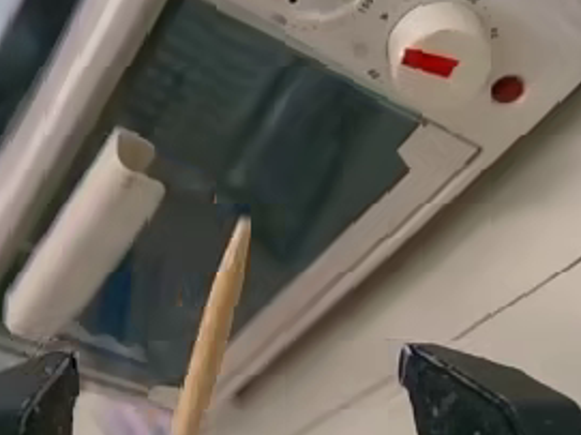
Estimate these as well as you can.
Would the spot at (571,275) be farther from the viewpoint than the spot at (1,110)?
Answer: No.
camera to the spot at (260,427) distance pls
Answer: Approximately 55.3 centimetres.
Distance of the spot at (311,106) from the lens?
Answer: Approximately 36.4 centimetres.
Estimate depth: the spot at (159,56).
Answer: Approximately 33.9 centimetres.
What distance separates the spot at (311,106) from the spot at (459,427)?
Answer: Approximately 28.5 centimetres.
So how far away from us is the spot at (459,427) in this picture?
Answer: Approximately 8.7 centimetres.
Measure the spot at (526,403) to the spot at (571,275), straight line.
Answer: Approximately 31.5 centimetres.
